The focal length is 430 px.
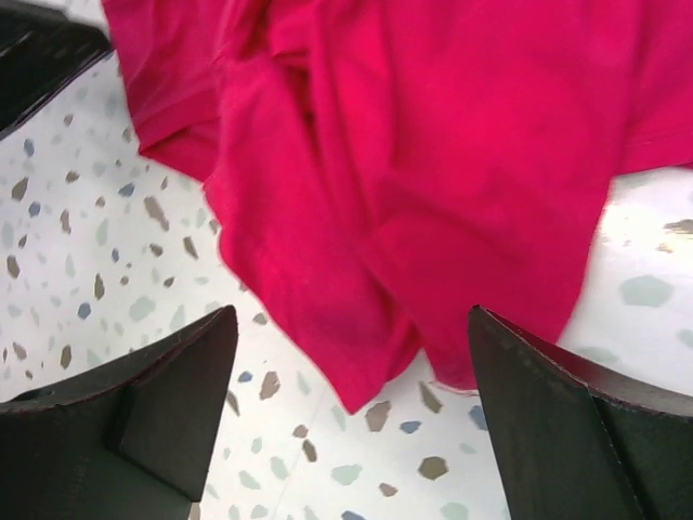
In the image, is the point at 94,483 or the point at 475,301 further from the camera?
the point at 475,301

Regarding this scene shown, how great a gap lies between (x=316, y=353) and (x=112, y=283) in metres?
0.191

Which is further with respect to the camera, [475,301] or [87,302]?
[87,302]

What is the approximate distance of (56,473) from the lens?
61 millimetres

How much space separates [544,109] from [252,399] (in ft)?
0.752

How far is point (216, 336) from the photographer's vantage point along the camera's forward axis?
12.7cm

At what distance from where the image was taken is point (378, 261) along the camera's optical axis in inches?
7.55

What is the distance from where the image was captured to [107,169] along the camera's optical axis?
0.313m

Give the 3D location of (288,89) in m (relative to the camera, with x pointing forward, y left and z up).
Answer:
(0.192, 0.030, 0.080)

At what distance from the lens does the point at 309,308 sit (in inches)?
8.31

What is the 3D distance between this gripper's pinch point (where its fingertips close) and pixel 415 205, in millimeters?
70

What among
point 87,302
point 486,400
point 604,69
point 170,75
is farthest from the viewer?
point 87,302

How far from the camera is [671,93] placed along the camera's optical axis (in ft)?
0.551

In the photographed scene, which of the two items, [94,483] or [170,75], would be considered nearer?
[94,483]

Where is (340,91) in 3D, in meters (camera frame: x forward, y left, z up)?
(0.188, 0.007, 0.078)

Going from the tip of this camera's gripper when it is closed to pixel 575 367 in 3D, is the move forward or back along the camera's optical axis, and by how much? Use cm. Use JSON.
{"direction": "back", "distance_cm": 5.9}

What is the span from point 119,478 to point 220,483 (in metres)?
0.238

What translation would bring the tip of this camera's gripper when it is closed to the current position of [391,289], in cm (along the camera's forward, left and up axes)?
(4.3, -1.8, 0.8)

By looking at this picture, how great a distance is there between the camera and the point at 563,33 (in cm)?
18.5

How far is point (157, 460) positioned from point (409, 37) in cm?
19.5

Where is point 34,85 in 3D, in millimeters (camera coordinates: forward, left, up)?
(205, 156, 88)

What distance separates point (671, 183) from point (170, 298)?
11.51 inches

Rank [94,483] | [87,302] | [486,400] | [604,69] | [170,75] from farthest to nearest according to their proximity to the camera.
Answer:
[87,302] → [170,75] → [604,69] → [486,400] → [94,483]

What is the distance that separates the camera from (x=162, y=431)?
3.64 inches

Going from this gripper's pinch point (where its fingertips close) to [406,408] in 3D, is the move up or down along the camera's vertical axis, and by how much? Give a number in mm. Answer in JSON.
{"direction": "down", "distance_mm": 59}

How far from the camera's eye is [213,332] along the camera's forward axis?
125 millimetres

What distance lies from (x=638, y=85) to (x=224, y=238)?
19.1cm
